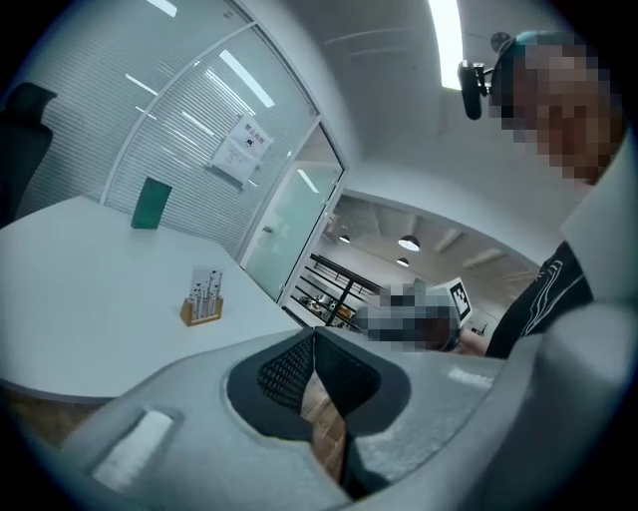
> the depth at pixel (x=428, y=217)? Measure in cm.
169.0 centimeters
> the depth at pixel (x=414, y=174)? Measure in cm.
178.4 centimeters
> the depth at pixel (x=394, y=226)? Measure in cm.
488.0 centimeters
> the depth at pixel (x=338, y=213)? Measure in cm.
548.5 centimeters
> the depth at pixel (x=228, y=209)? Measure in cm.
106.0 centimeters
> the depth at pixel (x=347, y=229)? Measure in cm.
585.5 centimeters
